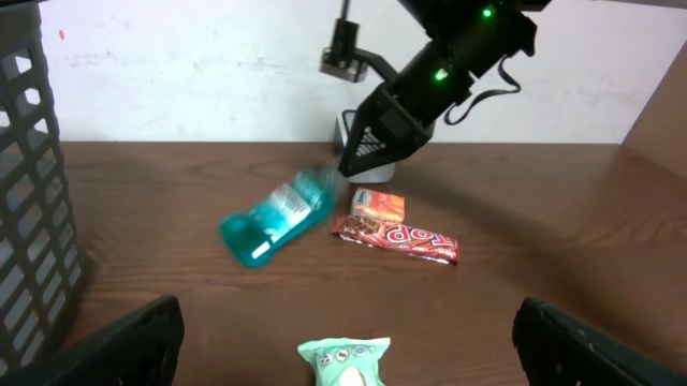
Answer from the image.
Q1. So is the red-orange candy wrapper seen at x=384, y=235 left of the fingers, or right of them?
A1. right

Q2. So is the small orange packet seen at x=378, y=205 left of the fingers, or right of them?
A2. right

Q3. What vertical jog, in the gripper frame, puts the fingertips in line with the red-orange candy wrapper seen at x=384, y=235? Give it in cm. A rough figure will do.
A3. down by 18

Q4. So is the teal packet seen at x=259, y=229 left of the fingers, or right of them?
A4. left

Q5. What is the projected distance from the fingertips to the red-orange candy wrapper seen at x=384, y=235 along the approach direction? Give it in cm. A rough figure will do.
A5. 33

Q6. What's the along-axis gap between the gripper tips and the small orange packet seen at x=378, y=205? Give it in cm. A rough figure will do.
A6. 38

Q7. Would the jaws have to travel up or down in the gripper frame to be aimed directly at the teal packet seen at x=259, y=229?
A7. down

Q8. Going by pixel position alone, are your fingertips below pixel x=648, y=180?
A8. yes

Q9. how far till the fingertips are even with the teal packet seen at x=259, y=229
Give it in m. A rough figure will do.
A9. 0.28

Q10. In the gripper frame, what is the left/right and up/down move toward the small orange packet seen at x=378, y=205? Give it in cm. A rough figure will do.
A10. right by 5, down by 17

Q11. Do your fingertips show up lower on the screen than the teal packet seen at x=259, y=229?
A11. yes

